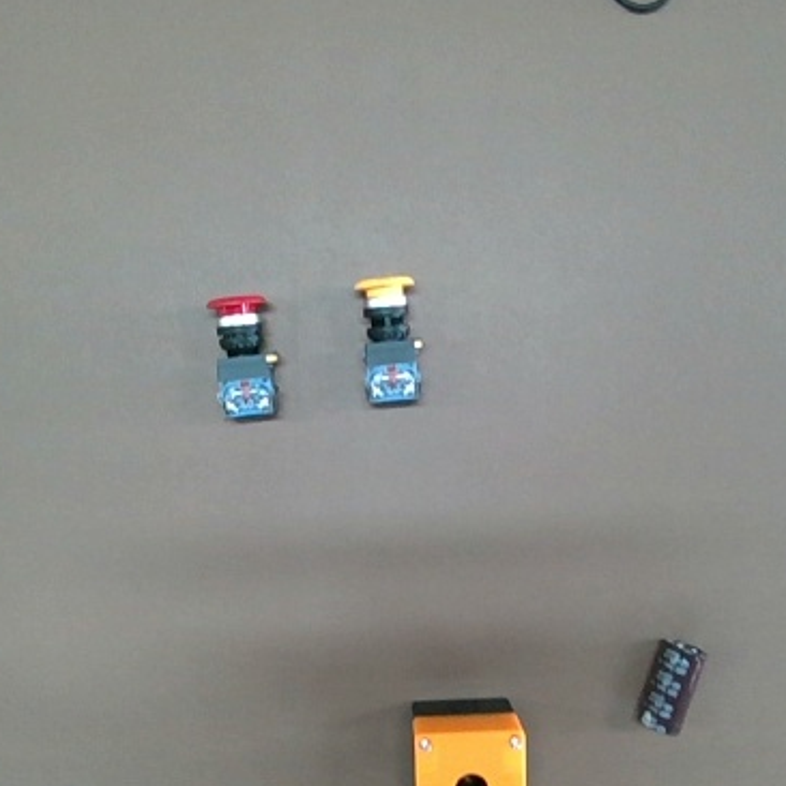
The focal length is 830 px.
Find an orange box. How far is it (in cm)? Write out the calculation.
Position in the image: (469, 741)
Edges: (414, 774), (524, 770)
Span in pixels = sqrt((524 - 414)**2 + (774 - 770)**2) = 110 px
Physical span ~ 7.1 cm
Depth = focal length * physical span / span in pixels = 830 * 7.1 / 110 = 53.6 cm
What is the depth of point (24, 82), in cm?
53.6
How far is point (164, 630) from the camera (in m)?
0.588
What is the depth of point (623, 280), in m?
0.556
